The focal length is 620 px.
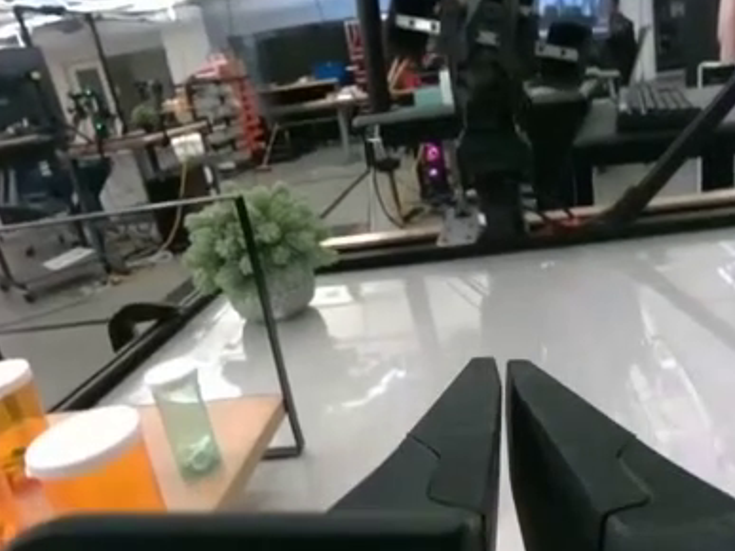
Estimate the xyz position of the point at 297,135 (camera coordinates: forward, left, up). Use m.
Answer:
(4.566, 0.492, 1.013)

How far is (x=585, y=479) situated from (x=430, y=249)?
2.357 feet

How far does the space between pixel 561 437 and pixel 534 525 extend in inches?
0.61

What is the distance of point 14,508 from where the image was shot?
33.1 centimetres

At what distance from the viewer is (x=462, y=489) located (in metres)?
0.06

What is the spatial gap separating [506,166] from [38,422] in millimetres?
522

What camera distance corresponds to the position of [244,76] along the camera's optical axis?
465.1cm

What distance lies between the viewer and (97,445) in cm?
27.4

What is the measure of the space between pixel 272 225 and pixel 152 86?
4510mm

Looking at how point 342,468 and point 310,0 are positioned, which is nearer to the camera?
point 342,468

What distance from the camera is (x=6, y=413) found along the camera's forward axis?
0.37m

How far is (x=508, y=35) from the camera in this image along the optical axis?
0.54 m

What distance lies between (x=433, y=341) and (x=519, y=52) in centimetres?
27.8

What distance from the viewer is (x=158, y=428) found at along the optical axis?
0.40 metres

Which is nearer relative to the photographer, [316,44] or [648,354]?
[648,354]

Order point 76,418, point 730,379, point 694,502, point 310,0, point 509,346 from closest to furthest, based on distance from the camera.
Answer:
point 694,502 → point 76,418 → point 730,379 → point 509,346 → point 310,0

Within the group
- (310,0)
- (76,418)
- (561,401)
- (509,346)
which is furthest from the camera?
(310,0)

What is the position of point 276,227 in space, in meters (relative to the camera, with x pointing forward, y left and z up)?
(0.631, 0.088, 0.048)

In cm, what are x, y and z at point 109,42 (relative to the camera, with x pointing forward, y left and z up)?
(463.1, 181.7, 165.9)

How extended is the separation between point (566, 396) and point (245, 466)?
0.971ft

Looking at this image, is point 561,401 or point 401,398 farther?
point 401,398

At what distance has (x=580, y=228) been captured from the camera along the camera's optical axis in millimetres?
722

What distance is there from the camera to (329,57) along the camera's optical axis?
14.977 ft
